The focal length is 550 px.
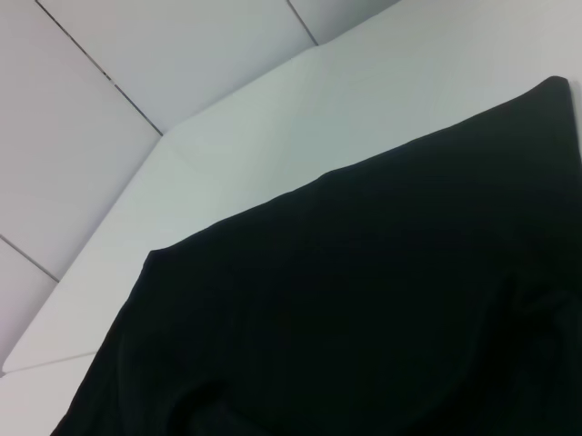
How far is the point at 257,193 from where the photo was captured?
674 mm

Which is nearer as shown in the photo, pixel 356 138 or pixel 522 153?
pixel 522 153

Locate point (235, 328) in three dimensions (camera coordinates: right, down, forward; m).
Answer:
(-0.055, 0.097, 0.493)

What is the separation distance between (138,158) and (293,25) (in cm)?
41.8

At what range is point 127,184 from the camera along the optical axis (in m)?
1.091

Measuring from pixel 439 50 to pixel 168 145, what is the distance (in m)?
0.623

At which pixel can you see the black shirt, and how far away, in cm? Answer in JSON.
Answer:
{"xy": [365, 317], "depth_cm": 39.9}

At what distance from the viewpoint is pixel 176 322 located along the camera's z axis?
567 mm

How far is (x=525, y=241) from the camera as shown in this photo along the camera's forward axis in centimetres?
35.6

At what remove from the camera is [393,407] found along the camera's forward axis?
12.91 inches

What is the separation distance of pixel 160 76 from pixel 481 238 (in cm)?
85.5

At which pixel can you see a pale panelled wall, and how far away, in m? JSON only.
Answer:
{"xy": [136, 54], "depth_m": 1.057}

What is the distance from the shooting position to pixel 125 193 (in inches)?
41.12

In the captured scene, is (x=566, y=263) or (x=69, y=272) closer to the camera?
(x=566, y=263)

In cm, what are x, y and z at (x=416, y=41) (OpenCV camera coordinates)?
(15.2, -22.7, 70.2)

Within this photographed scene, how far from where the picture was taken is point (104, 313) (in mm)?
710

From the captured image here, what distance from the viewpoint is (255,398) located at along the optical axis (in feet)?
1.345

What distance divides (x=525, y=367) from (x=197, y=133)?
83.1 centimetres

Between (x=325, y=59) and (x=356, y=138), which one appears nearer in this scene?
(x=356, y=138)
